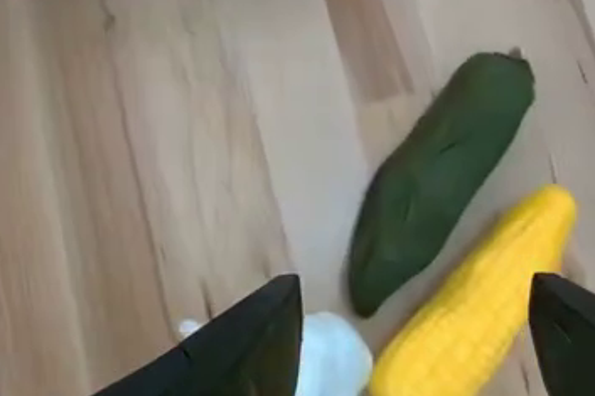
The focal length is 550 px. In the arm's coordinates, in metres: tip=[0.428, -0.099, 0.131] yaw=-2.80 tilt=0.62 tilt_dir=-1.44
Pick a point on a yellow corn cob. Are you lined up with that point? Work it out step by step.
Yellow corn cob: at (476, 314)
Spot straight below the gripper: (356, 322)
Offset right in the picture ≈ 0.046 m
Offset up in the picture ≈ 0.003 m
Picture right, in the arm's axes = (cos(yaw), sin(yaw)) = (cos(-2.80), sin(-2.80)) = (-0.942, -0.335)
Picture up, in the arm's axes = (-sin(yaw), cos(yaw)) = (0.335, -0.942)
Move = offset right * picture right + offset up * picture up = 0.046 * (-0.942, -0.335) + 0.003 * (0.335, -0.942) = (-0.042, -0.018) m
Target = tip + move = (0.428, -0.099) + (-0.042, -0.018) = (0.386, -0.117) m
Distance to move = sqrt((-0.042)^2 + (-0.018)^2) = 0.046 m
Lined up (within 0.02 m)? 0.046 >= 0.02, so no
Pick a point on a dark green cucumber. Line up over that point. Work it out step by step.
Dark green cucumber: at (442, 179)
Spot straight below the gripper: (356, 322)
Offset right in the picture ≈ 0.034 m
Offset up in the picture ≈ 0.057 m
Picture right, in the arm's axes = (cos(yaw), sin(yaw)) = (cos(-2.80), sin(-2.80)) = (-0.942, -0.335)
Picture up, in the arm's axes = (-sin(yaw), cos(yaw)) = (0.335, -0.942)
Move = offset right * picture right + offset up * picture up = 0.034 * (-0.942, -0.335) + 0.057 * (0.335, -0.942) = (-0.013, -0.065) m
Target = tip + move = (0.428, -0.099) + (-0.013, -0.065) = (0.415, -0.164) m
Distance to move = sqrt((-0.013)^2 + (-0.065)^2) = 0.066 m
Lined up already (within 0.02 m)? 0.066 >= 0.02, so no
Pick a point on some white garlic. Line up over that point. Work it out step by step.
White garlic: at (322, 381)
Spot straight below the gripper: (356, 322)
Offset right in the picture ≈ -0.014 m
Offset up in the picture ≈ -0.021 m
Picture right, in the arm's axes = (cos(yaw), sin(yaw)) = (cos(-2.80), sin(-2.80)) = (-0.942, -0.335)
Picture up, in the arm's axes = (-sin(yaw), cos(yaw)) = (0.335, -0.942)
Move = offset right * picture right + offset up * picture up = -0.014 * (-0.942, -0.335) + (-0.021) * (0.335, -0.942) = (0.006, 0.024) m
Target = tip + move = (0.428, -0.099) + (0.006, 0.024) = (0.434, -0.075) m
Distance to move = sqrt(0.006^2 + 0.024^2) = 0.025 m
Lined up already (within 0.02 m)? 0.025 >= 0.02, so no
